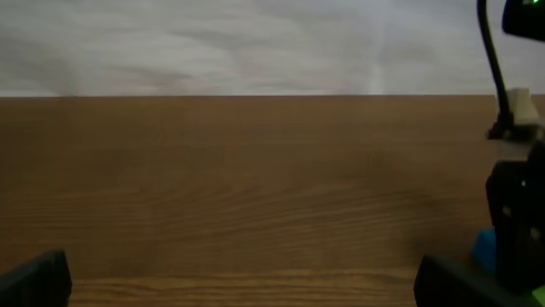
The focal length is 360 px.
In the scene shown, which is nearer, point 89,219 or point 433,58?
point 89,219

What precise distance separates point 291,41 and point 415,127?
9.43 inches

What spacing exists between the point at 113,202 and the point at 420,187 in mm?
349

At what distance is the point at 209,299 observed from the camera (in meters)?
0.29

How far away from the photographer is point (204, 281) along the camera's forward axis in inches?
11.89

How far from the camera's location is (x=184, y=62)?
596 mm

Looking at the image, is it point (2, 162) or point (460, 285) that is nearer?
point (460, 285)

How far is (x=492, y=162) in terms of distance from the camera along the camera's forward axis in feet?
1.62

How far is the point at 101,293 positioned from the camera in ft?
0.93

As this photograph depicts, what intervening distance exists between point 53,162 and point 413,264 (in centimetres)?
42.0

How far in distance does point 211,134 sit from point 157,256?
23.2 cm

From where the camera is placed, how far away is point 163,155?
46.3cm

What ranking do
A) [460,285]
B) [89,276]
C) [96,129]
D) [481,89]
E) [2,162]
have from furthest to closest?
[481,89], [96,129], [2,162], [89,276], [460,285]

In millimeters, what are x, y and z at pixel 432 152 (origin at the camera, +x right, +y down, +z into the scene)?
(215, -1, 508)

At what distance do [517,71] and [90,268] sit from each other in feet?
2.47

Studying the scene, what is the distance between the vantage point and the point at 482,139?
1.798 feet

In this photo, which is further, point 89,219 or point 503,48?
point 503,48

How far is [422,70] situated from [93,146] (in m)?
0.56

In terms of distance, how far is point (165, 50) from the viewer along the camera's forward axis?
581mm

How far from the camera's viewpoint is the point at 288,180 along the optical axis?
43.2 cm

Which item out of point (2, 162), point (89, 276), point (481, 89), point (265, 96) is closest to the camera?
point (89, 276)

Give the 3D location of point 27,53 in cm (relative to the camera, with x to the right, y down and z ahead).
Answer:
(-40.3, -16.3, 54.9)

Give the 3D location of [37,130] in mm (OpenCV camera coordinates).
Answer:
(-344, -33, 494)
